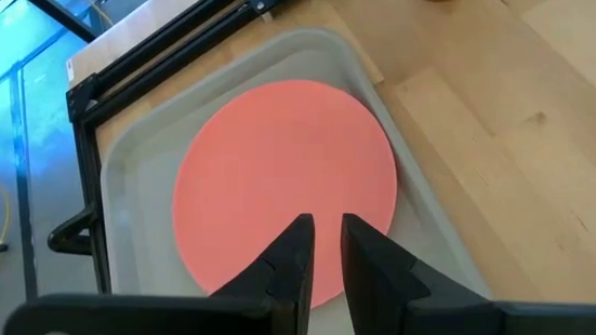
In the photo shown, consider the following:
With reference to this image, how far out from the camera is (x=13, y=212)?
1820 millimetres

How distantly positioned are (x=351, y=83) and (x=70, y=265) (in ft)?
5.51

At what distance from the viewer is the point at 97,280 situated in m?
0.41

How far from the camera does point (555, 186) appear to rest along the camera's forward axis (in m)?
0.30

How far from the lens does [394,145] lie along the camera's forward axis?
0.34 m

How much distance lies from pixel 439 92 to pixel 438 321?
349mm

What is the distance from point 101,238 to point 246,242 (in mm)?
199

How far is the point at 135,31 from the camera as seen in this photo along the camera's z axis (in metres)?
0.56

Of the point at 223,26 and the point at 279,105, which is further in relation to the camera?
the point at 223,26

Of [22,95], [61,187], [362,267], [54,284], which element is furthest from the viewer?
[22,95]

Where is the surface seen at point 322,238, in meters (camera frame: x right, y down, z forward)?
(0.024, 0.068, 0.337)

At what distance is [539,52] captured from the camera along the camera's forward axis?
1.107ft

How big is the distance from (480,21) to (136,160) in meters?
0.45

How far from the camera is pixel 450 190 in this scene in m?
0.32

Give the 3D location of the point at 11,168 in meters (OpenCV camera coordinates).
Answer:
(-1.636, 0.003, 1.957)

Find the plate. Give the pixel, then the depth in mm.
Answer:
[286, 181], 376 mm

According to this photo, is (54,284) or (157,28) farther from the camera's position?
(54,284)

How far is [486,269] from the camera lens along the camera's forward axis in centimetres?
29.3
